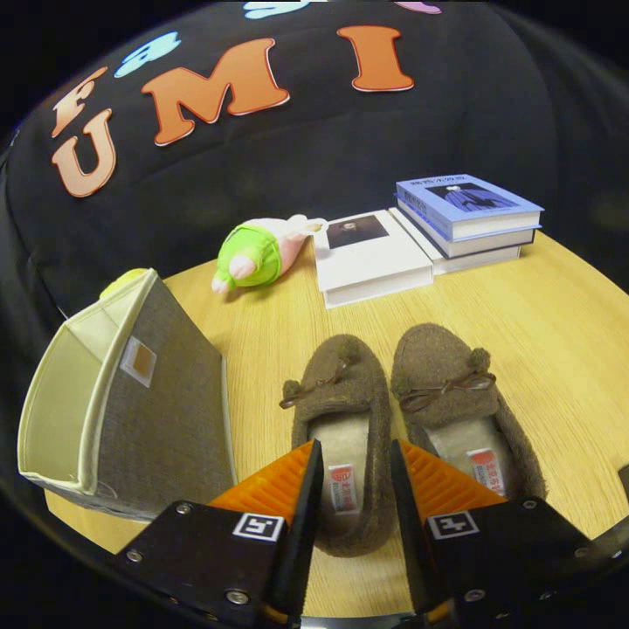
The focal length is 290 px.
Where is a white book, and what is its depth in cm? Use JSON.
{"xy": [370, 260], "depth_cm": 39.9}
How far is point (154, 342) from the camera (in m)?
0.193
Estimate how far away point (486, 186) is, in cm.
41.4
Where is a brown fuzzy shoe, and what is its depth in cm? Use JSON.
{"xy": [459, 420], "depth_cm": 17.3}
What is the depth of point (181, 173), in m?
0.523
